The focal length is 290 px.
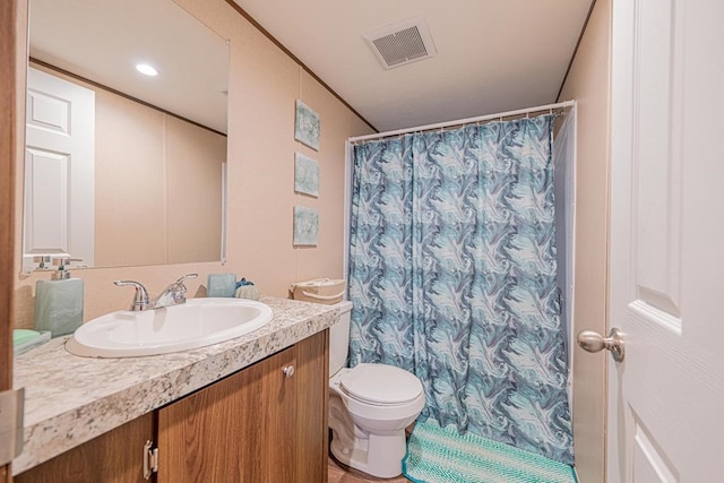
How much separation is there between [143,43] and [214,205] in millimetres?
607

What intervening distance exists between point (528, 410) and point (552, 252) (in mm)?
927

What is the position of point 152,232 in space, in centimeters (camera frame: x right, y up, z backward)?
(-75, 3, -106)

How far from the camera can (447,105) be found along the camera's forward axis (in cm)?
223

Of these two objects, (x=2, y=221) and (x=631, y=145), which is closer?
(x=2, y=221)

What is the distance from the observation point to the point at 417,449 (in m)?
1.68

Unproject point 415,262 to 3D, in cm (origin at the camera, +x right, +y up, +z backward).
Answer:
(36, -15, -200)

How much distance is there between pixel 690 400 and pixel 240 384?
844 mm

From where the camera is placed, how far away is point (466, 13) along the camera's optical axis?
1.37m

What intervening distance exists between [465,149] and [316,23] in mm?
1114

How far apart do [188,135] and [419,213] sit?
1.39 meters

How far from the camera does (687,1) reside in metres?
0.42

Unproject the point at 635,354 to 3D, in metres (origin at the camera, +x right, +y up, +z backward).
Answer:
(0.51, -0.21, -0.55)

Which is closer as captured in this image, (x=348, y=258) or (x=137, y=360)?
(x=137, y=360)

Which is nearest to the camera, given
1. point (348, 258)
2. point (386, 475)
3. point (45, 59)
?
point (45, 59)

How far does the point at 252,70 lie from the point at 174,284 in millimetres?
1070

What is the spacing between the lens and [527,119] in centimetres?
176

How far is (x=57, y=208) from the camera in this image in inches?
33.2

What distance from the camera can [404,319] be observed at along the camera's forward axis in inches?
81.0

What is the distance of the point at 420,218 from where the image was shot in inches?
79.2

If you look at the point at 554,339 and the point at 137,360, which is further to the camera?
the point at 554,339

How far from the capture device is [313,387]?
3.43ft

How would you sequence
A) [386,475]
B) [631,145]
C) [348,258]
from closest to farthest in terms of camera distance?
[631,145] → [386,475] → [348,258]
